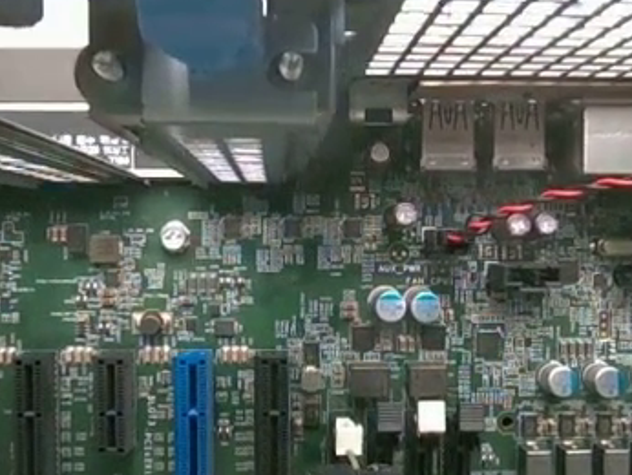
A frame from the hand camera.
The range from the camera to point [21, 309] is 0.187 m.
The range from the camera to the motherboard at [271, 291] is 0.191 m.
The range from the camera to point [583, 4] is 0.108 m.
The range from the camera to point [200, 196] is 0.190 m.
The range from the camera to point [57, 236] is 0.187 m.
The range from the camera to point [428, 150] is 0.176 m.
